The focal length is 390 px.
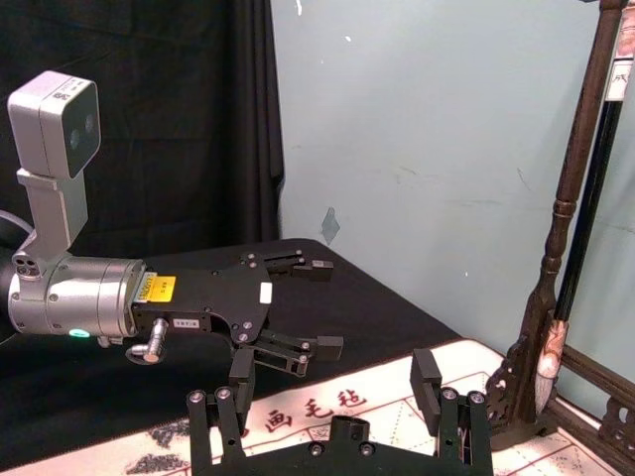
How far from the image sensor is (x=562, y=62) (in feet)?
1.166

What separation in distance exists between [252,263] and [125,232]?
63.1cm

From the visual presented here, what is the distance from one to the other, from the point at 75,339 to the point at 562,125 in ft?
1.911

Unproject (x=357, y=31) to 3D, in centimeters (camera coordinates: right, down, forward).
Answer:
(6.8, -32.9, 61.7)

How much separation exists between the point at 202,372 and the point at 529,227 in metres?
0.374

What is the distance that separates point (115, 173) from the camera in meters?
0.799

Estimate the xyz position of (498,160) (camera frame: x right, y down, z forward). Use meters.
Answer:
(0.201, -0.086, 0.427)

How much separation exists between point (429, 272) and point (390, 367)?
0.172 meters

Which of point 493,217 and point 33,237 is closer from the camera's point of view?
point 33,237

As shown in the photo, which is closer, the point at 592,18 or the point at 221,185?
the point at 592,18

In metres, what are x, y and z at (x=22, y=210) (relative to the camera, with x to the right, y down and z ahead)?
(-0.566, -0.053, 0.748)

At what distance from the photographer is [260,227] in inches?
37.81

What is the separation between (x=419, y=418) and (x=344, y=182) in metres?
0.455

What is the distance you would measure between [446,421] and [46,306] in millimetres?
263

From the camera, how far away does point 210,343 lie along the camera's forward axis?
1.519ft

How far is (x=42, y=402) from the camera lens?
14.60 inches

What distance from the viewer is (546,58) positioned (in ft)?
1.206

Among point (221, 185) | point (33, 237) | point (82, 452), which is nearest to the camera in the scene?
point (33, 237)

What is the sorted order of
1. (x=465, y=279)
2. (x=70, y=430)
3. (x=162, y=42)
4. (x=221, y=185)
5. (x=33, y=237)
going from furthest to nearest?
(x=221, y=185), (x=162, y=42), (x=465, y=279), (x=70, y=430), (x=33, y=237)

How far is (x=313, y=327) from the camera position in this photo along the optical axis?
502mm

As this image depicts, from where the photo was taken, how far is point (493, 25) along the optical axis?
0.410 metres

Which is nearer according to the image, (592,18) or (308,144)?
(592,18)

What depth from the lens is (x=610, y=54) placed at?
0.218 metres
